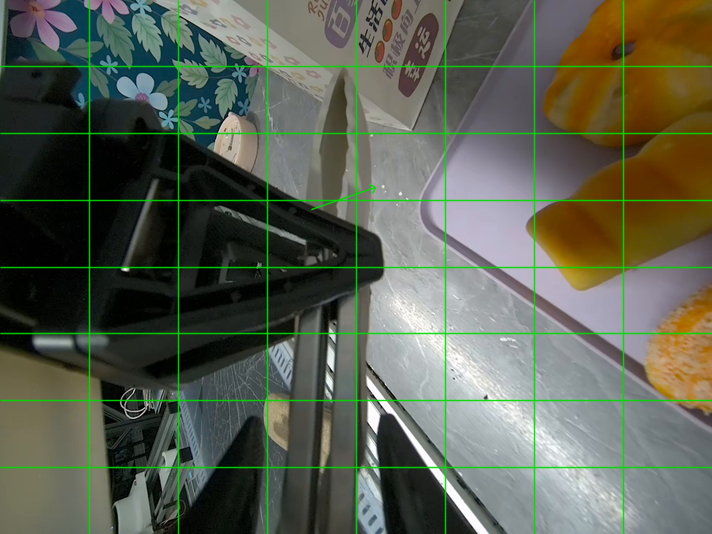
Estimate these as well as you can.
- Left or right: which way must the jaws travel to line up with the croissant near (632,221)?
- right
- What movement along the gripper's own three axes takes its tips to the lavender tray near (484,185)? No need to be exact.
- right by 16 cm, up by 2 cm, forward by 22 cm
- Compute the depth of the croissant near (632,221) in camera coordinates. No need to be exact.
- about 16 cm
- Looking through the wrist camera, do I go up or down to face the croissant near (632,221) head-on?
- up
